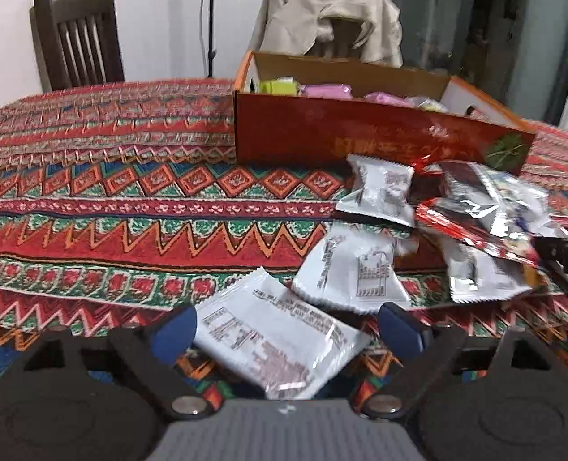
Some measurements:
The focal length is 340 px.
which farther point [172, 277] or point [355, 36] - Point [355, 36]
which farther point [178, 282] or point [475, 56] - Point [475, 56]
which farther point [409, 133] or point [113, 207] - Point [409, 133]
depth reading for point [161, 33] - 140.4 cm
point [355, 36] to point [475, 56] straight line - 295.0 cm
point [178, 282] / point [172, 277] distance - 0.5 cm
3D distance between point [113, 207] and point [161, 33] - 159.8 cm
